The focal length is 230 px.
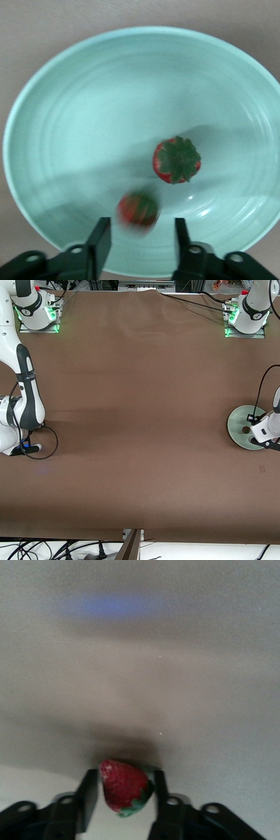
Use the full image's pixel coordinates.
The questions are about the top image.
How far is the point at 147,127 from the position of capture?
0.16 m

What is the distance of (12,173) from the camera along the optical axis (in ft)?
0.52

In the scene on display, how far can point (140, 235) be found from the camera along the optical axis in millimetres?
200

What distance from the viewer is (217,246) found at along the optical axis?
7.53 inches

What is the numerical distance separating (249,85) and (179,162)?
0.06m

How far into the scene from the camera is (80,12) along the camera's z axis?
136mm

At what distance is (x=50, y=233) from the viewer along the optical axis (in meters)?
0.18

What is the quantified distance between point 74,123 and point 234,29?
4.65 inches

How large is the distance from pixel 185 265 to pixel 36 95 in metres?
0.12

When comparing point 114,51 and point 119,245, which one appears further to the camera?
point 119,245

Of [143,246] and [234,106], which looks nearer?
[234,106]

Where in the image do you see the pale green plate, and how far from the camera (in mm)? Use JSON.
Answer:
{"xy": [76, 115], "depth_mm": 158}

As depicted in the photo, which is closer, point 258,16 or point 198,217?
point 258,16

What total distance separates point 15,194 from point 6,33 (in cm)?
10.3

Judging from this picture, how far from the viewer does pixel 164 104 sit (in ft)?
0.50

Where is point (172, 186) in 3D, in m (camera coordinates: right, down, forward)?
(0.026, 0.037, 0.180)

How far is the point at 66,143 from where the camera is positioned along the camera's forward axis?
0.550 ft

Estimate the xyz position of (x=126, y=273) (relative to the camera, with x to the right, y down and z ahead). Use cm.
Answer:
(-1.2, 11.6, 19.9)
